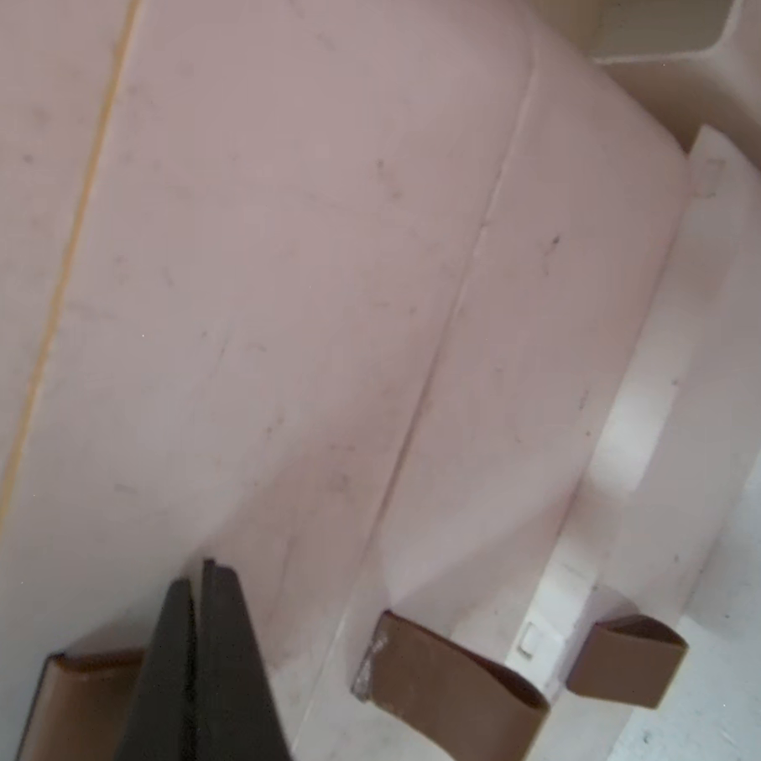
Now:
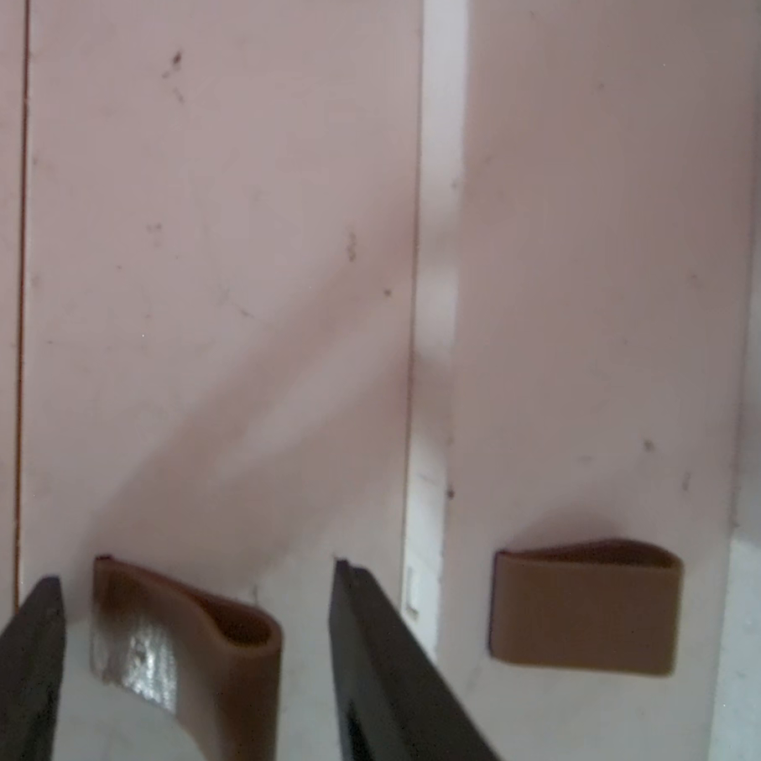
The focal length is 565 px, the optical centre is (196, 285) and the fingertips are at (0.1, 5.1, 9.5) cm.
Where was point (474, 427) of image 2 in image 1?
[621, 545]
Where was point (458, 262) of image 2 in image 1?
[658, 433]
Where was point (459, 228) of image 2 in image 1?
[668, 410]
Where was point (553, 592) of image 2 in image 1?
[617, 653]
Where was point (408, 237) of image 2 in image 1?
[611, 394]
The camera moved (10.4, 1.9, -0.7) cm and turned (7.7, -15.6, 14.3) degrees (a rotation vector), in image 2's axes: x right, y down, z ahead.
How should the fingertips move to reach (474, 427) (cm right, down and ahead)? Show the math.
Match in image 1: (621, 545)
Lens distortion: small
Without the rotation = (621, 545) rotated by (-7.7, 15.6, -14.3) degrees = (1084, 565)
Parallax in x = 1084 - 474 = 610 px
Pixels from centre = 1084 - 196 = 888 px
Depth = (focal length · move right - pixels from centre · move ahead) / parallax = (565 · 10.4 - 888 · (-0.7)) / 610 = (5876 - (-621.6)) / 610 = 6497.6 / 610 = 10.7 cm
Right of the camera ≈ 5.3 cm
Down from the camera ≈ 2.5 cm
Offset = (right, down, depth) - fingertips = (5.3, 2.5, 10.7) - (0.1, 5.1, 9.5) = (5.2, -2.6, 1.2) cm
Between the fingers? no
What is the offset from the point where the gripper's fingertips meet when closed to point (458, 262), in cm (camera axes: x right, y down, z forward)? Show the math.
Match in image 1: (658, 433)
Lens distortion: small
Without the rotation = (658, 433) rotated by (-7.7, 15.6, -14.3) degrees = (1077, 393)
Parallax in x = 1077 - 458 = 619 px
Pixels from centre = 1077 - 196 = 881 px
Depth = (focal length · move right - pixels from centre · move ahead) / parallax = (565 · 10.4 - 881 · (-0.7)) / 619 = (5876 - (-616.7)) / 619 = 6492.7 / 619 = 10.5 cm
Right of the camera = (x - centre x) · depth / focal length = (458 - 196) · 10.5 / 565 = 4.9 cm
Down from the camera = (y - centre y) · depth / focal length = (262 - 285) · 10.5 / 565 = -0.4 cm
Offset = (right, down, depth) - fingertips = (4.9, -0.4, 10.5) - (0.1, 5.1, 9.5) = (4.8, -5.5, 1.0) cm
Between the fingers? no
